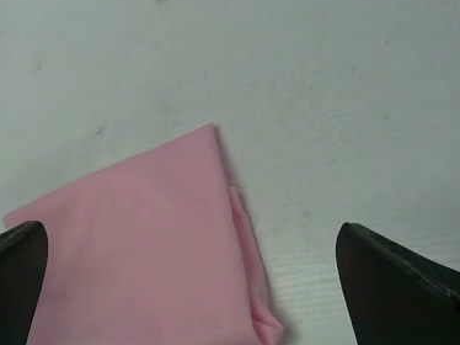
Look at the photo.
**Is the gripper going to be short of the pink cloth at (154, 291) even after moving 60 millimeters in the direction it points? Return a boolean.**
true

**Is the pink cloth to the gripper's left or to its right?**
left

